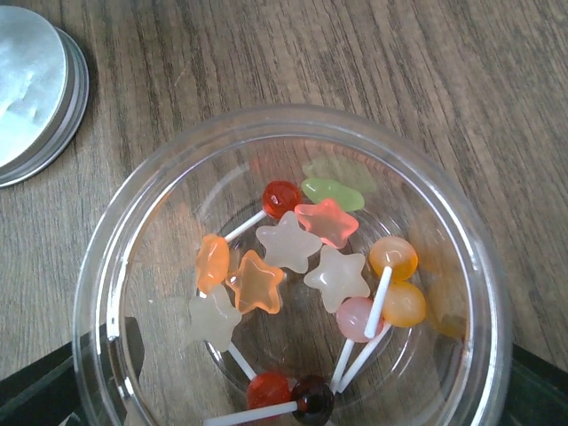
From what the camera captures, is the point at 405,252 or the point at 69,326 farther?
the point at 69,326

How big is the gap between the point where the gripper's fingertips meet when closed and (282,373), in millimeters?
33

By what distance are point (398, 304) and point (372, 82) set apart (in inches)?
3.44

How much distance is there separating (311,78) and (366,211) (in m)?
0.061

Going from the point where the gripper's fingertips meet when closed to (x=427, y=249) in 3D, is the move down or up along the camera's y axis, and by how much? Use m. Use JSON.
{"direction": "up", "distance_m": 0.022}

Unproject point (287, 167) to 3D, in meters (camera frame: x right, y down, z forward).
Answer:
(0.002, -0.017, 0.132)

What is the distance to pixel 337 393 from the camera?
0.116m

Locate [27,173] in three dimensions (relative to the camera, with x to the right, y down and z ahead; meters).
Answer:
(-0.110, -0.017, 0.149)

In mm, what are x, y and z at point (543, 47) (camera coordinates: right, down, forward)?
(102, -65, 134)

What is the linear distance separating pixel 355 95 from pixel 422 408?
0.379 feet

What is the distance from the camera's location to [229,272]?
117 mm

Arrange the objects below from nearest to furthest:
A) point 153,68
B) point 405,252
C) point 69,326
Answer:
point 405,252, point 69,326, point 153,68

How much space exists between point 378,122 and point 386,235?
0.046 metres

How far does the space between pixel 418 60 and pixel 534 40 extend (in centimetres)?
4.5

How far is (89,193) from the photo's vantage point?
14.4cm

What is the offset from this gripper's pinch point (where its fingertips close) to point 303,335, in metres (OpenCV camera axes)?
(0.006, 0.009, 0.027)

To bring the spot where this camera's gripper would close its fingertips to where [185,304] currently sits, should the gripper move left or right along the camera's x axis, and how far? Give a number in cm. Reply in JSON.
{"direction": "left", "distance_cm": 3.8}

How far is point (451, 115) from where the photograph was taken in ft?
0.436

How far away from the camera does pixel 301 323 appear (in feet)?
0.403

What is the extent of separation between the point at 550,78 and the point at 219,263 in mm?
142

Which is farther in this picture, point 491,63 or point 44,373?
point 491,63

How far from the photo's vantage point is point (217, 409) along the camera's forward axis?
0.120 m

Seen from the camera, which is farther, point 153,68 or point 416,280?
point 153,68

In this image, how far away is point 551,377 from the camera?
2.39 inches

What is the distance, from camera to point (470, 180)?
0.127 metres

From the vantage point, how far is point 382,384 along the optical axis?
116 millimetres

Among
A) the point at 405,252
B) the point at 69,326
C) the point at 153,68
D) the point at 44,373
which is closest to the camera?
the point at 44,373
